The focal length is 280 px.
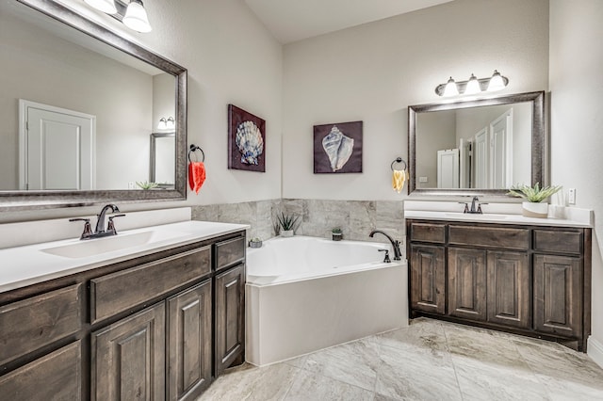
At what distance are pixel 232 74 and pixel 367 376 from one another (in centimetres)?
264

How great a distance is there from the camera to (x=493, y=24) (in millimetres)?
2662

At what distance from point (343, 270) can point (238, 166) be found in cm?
133

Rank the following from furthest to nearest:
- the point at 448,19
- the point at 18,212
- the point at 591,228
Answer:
the point at 448,19 → the point at 591,228 → the point at 18,212

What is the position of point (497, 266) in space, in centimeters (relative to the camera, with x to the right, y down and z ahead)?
(156, 53, 222)

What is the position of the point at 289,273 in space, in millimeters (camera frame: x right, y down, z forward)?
(-126, 783, 3002)

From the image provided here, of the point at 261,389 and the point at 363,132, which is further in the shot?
the point at 363,132

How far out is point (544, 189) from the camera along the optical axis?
2.44 m

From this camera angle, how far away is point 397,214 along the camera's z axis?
9.88 ft

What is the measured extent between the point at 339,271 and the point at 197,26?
2.21 meters

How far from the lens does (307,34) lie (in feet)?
10.8

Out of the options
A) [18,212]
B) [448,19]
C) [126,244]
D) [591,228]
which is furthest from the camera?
[448,19]

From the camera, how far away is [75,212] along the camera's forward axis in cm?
144

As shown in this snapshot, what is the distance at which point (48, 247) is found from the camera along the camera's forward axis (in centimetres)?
122

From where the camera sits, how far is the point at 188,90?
2115 millimetres

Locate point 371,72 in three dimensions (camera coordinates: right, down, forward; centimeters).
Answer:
(78, -143, 311)

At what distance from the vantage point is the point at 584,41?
203 centimetres

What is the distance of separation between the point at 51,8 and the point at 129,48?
0.39 m

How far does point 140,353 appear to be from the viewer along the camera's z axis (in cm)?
115

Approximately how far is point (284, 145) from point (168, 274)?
2510 millimetres

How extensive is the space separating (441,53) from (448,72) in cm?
22

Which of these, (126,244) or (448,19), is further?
(448,19)

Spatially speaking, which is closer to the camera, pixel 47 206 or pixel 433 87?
pixel 47 206
